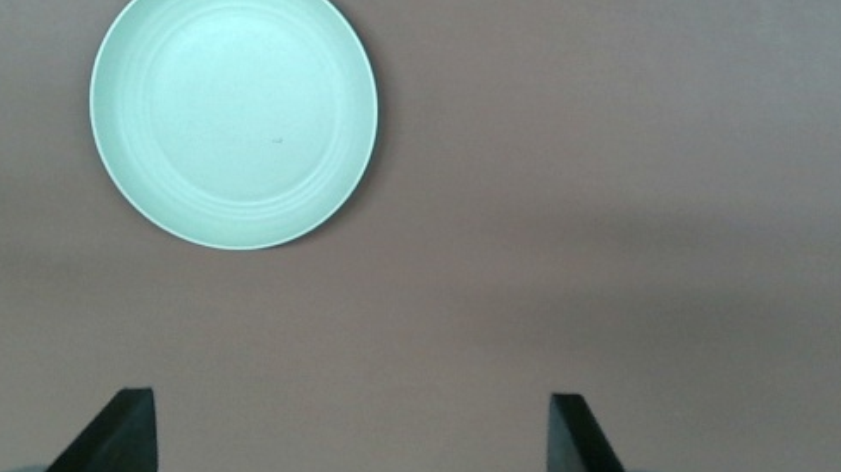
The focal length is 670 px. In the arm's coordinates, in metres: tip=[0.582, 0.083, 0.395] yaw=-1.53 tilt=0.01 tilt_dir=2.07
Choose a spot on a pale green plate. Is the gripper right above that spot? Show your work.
Pale green plate: pixel (235, 105)
Spot straight below the gripper: (390, 178)
Error right in the image ≈ -0.126 m
Error up in the image ≈ 0.062 m
Image right, in the arm's axes = (cos(yaw), sin(yaw)) = (cos(-1.53), sin(-1.53)) = (0.041, -0.999)
Image up, in the arm's axes = (-sin(yaw), cos(yaw)) = (0.999, 0.041)
Move = error right × image right + error up × image up = -0.126 × (0.041, -0.999) + 0.062 × (0.999, 0.041) = (0.057, 0.128) m
Target = tip + move = (0.582, 0.083) + (0.057, 0.128) = (0.639, 0.211) m
Length of the move = √(0.057² + 0.128²) = 0.140 m
Lined up (within 0.02 m)? 0.140 ≥ 0.02, so no
